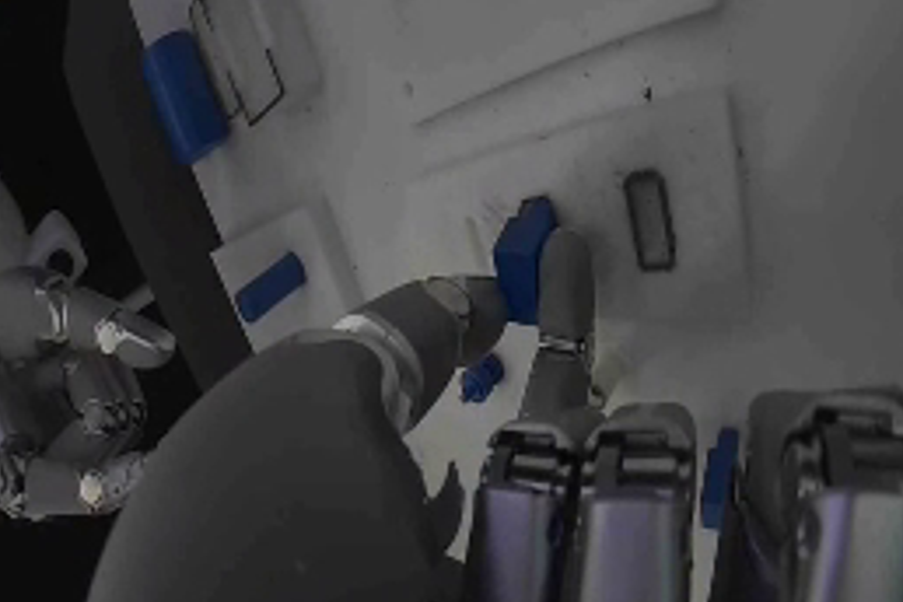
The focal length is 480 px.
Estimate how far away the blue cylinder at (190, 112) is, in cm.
23.8
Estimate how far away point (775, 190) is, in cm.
10.4
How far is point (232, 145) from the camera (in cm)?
25.9
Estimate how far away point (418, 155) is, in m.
0.177
